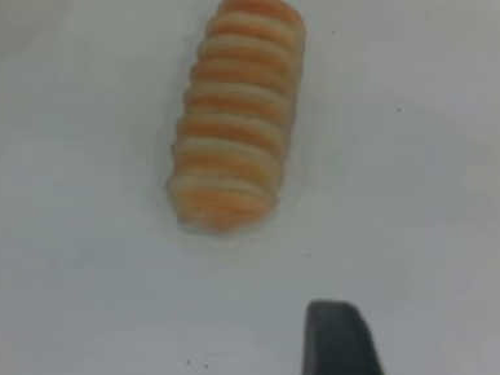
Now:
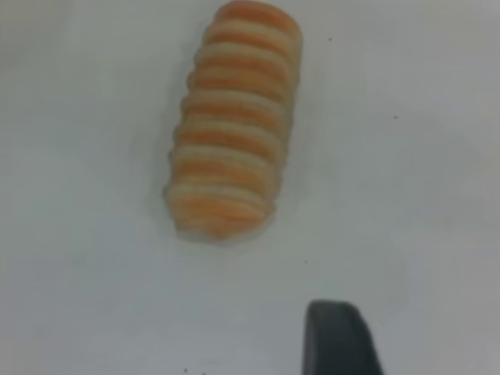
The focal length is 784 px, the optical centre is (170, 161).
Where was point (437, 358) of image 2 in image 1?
[440, 351]
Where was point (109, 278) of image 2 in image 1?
[111, 271]
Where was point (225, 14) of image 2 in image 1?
[228, 7]
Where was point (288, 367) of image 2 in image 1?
[291, 360]
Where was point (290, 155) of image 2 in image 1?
[292, 148]
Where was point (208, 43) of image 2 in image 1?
[211, 35]
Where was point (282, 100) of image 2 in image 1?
[285, 92]
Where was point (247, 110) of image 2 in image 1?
[250, 102]
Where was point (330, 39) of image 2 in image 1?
[333, 31]
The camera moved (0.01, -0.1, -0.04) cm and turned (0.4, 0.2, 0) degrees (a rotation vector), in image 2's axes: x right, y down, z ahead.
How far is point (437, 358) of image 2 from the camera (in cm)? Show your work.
In image 1: (440, 351)
Lens distortion: small
Corrected for the turn = (440, 351) rotated by (-0.4, -0.2, 0) degrees = (437, 357)
Disparity in y = 357 − 358 = -1 px, too small to triangulate
Depth ≈ 41.9 cm
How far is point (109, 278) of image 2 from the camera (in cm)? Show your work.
In image 1: (111, 271)
Lens distortion: small
Corrected for the turn = (111, 271) rotated by (-0.4, -0.2, 0) degrees = (108, 277)
Disparity in x = 108 − 109 = -1 px, too small to triangulate
Depth ≈ 44.0 cm
